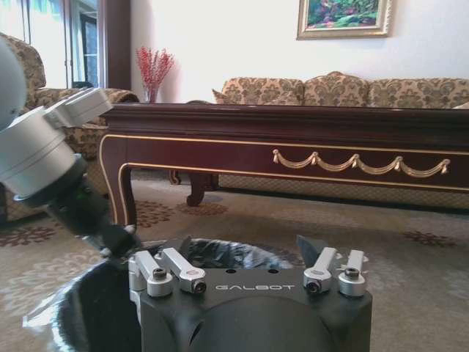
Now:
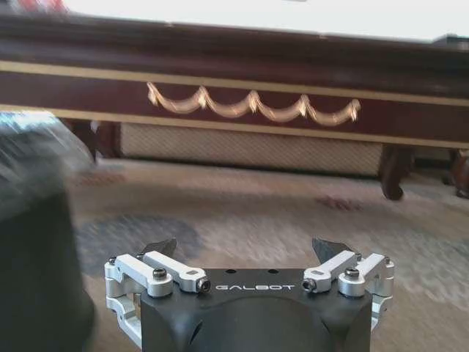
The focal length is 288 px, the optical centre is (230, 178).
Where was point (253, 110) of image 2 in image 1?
[354, 166]
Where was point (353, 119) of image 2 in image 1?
[443, 172]
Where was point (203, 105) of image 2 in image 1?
[312, 163]
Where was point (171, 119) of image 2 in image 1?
[288, 174]
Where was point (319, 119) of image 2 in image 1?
[411, 172]
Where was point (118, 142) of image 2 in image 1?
[216, 179]
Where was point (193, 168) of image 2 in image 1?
[280, 199]
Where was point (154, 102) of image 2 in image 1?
[275, 160]
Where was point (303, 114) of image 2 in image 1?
[396, 168]
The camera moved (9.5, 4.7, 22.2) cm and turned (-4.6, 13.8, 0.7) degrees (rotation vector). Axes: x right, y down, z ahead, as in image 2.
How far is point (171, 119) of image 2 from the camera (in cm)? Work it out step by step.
Match in image 1: (288, 174)
Lens distortion: small
With the camera's turn undone = (288, 174) rotated by (4.6, -13.8, -0.7) degrees = (218, 151)
Shift in x = 218 − 171 = 47 px
Pixels from centre = 218 − 230 = -12 px
Depth = (focal length × move right − pixels from centre × move ahead) ÷ shift = (288 × 9.5 − (-12) × 22.2) ÷ 47 = (2736 − (-266.4)) ÷ 47 = 3002.4 ÷ 47 = 63.9 cm
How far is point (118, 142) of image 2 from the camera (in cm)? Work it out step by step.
Match in image 1: (216, 179)
Lens distortion: small
With the camera's turn undone = (216, 179) rotated by (4.6, -13.8, -0.7) degrees = (144, 156)
Shift in x = 144 − 118 = 26 px
Pixels from centre = 144 − 230 = -86 px
Depth = (focal length × move right − pixels from centre × move ahead) ÷ shift = (288 × 9.5 − (-86) × 22.2) ÷ 26 = (2736 − (-1909.2)) ÷ 26 = 4645.2 ÷ 26 = 178.7 cm
